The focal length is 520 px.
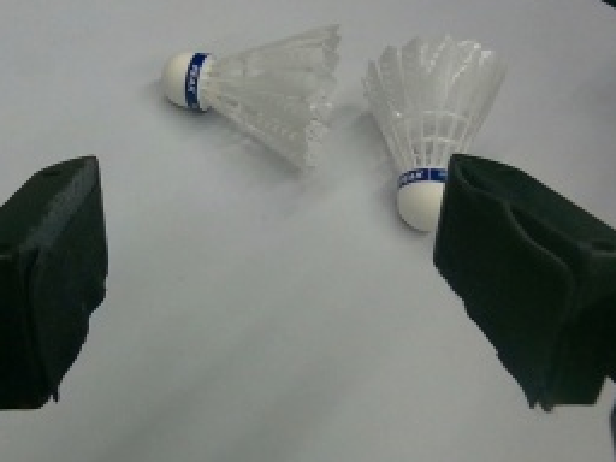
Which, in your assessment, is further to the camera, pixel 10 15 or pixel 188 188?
pixel 10 15

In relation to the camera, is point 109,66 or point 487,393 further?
point 109,66

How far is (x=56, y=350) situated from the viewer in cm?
7.5

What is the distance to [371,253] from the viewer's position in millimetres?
233

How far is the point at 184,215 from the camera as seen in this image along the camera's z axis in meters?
0.22

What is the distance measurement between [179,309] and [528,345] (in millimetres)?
134

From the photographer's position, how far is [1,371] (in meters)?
0.07

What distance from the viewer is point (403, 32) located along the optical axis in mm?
350

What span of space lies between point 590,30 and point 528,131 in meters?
0.17

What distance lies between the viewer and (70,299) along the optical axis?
0.08m

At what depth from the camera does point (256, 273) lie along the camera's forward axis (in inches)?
8.27

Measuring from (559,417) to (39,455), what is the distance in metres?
0.19

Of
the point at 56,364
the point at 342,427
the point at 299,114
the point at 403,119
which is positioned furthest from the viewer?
the point at 403,119

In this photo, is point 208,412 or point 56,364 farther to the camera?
point 208,412

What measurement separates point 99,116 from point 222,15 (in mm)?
115

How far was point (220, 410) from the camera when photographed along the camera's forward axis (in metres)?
0.17

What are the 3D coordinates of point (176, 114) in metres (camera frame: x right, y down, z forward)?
(-0.064, -0.057, 0.248)

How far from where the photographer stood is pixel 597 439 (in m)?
0.21

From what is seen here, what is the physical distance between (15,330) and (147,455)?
0.357 ft

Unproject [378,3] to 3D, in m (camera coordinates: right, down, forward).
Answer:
(0.048, -0.157, 0.365)

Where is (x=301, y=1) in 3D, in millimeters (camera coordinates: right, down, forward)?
(-5, -151, 340)

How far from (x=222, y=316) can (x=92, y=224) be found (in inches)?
4.35

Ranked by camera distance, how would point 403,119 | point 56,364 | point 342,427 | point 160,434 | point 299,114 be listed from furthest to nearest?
point 403,119, point 299,114, point 342,427, point 160,434, point 56,364
